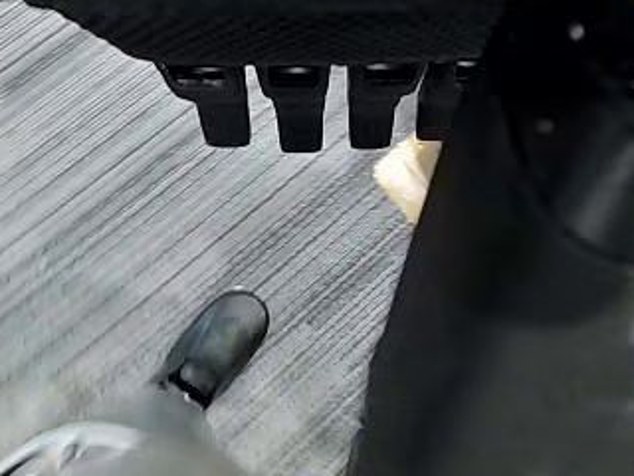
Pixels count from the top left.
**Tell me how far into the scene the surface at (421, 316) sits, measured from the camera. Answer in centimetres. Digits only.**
6.1

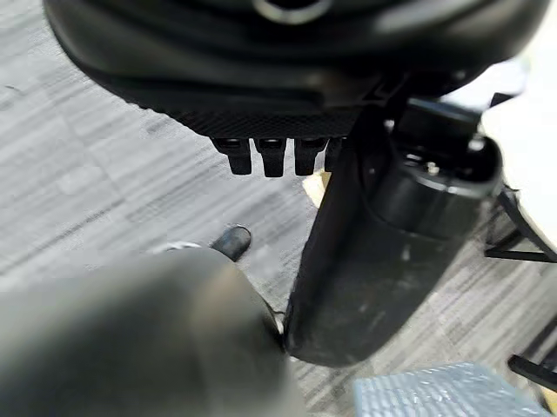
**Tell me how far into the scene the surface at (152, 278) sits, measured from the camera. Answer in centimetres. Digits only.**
9.6

